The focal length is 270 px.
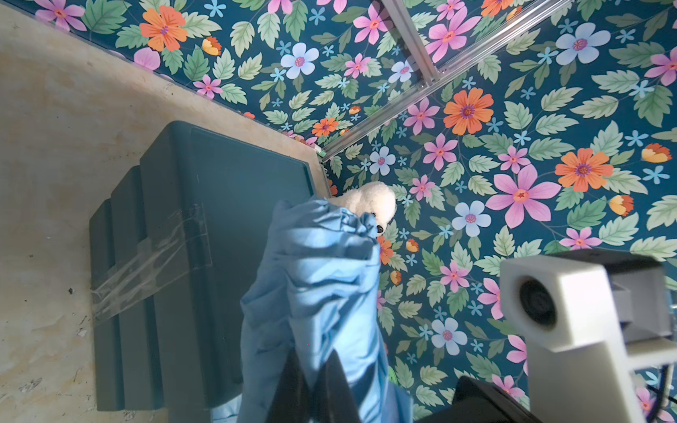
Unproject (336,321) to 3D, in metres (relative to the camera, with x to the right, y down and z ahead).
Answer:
(-0.001, 0.034, 0.088)

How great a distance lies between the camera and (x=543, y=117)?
0.661 meters

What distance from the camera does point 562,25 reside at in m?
0.648

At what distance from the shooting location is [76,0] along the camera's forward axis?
1.180 ft

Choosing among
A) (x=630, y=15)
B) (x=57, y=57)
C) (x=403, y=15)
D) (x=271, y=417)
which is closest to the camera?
(x=271, y=417)

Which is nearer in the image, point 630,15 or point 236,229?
point 236,229

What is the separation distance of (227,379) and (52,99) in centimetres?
42.7

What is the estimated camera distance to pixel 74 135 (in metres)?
0.336

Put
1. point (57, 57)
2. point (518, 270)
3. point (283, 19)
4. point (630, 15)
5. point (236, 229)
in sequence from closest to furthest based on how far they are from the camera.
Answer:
1. point (518, 270)
2. point (236, 229)
3. point (57, 57)
4. point (283, 19)
5. point (630, 15)

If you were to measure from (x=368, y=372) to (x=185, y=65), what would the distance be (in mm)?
615

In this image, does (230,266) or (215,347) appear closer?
(215,347)

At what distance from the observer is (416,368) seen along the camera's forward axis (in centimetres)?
79.5

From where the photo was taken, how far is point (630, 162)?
0.583 meters

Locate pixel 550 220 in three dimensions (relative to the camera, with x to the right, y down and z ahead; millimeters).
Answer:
(474, 19, 646)

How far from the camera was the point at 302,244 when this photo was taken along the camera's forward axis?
3.74 inches

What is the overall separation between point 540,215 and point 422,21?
48.9cm

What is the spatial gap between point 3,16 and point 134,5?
0.157m

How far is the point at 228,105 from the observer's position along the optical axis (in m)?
0.638

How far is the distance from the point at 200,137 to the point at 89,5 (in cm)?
37.1

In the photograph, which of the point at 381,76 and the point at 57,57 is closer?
the point at 57,57

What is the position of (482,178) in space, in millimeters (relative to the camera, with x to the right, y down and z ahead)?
(367, -82, 727)

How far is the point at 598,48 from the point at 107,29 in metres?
0.952

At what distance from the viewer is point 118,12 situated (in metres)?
0.392
